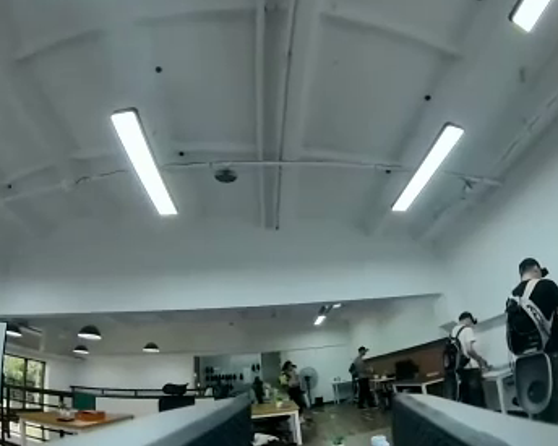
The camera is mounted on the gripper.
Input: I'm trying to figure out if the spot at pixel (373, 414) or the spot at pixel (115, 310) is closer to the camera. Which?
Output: the spot at pixel (115, 310)
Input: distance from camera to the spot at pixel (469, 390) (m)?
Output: 1.84 meters
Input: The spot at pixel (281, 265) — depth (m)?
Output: 3.57 meters
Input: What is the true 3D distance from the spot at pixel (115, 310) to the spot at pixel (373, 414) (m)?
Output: 5.56 meters
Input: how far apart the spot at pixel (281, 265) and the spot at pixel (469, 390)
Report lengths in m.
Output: 3.03 meters
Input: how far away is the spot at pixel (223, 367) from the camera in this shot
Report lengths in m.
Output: 4.77 meters
